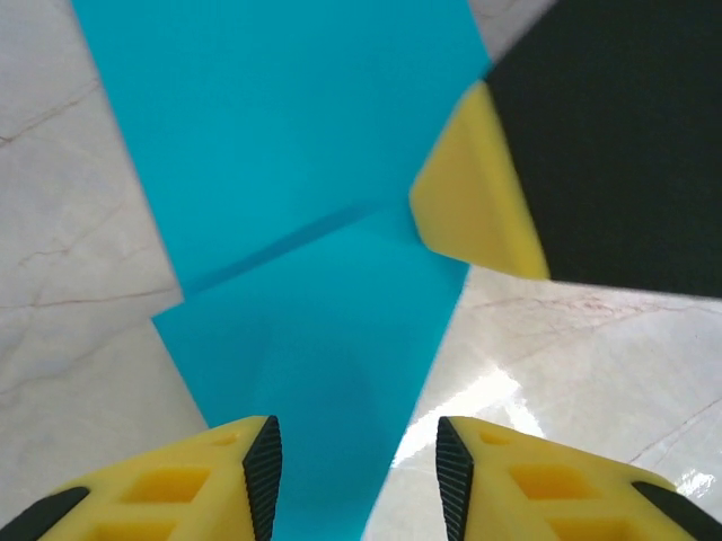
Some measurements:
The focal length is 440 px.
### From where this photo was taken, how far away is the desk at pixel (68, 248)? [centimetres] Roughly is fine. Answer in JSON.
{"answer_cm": 11}

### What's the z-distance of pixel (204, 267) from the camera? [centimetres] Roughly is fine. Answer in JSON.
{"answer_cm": 11}

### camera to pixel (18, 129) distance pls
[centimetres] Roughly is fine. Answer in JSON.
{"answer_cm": 11}

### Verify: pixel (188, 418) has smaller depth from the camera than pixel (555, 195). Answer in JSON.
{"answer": false}

